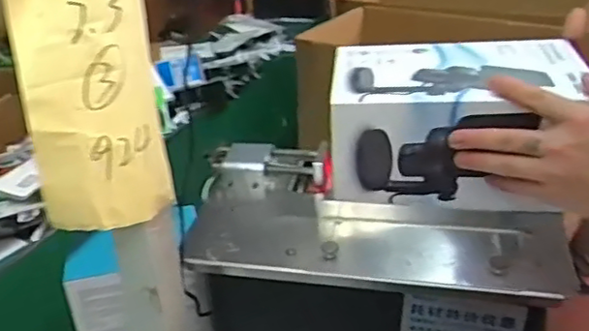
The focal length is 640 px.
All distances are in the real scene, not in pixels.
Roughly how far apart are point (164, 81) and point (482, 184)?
4.295 feet

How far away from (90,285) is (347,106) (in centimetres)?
32.5

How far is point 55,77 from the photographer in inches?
16.19

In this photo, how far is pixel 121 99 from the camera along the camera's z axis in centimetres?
45.3

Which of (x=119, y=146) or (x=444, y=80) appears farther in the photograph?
(x=444, y=80)

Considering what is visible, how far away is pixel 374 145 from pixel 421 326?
17.0 centimetres

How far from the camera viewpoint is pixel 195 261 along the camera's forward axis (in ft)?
1.913

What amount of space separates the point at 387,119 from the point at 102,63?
10.31 inches

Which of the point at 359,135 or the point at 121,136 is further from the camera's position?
the point at 359,135

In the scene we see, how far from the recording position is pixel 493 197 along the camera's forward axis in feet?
1.988

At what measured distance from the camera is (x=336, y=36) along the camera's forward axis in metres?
1.235

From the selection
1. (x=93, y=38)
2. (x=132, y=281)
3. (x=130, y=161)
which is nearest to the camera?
(x=93, y=38)

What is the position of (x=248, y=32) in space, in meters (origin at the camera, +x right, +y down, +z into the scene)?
(-0.154, -0.442, 2.138)

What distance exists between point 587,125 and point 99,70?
384 mm

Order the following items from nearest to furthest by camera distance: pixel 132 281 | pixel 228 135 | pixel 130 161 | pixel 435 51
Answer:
pixel 130 161, pixel 132 281, pixel 435 51, pixel 228 135

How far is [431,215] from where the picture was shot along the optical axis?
24.46 inches

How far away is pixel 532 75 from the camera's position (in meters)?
0.617

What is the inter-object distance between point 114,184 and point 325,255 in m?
0.200

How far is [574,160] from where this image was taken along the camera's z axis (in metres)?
0.507

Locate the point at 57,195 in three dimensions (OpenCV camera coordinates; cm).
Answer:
(-17.3, 2.2, 45.8)

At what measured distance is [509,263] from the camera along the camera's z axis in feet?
1.820

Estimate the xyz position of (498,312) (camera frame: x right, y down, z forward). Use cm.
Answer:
(17.2, 12.4, 55.1)

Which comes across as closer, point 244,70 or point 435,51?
point 435,51
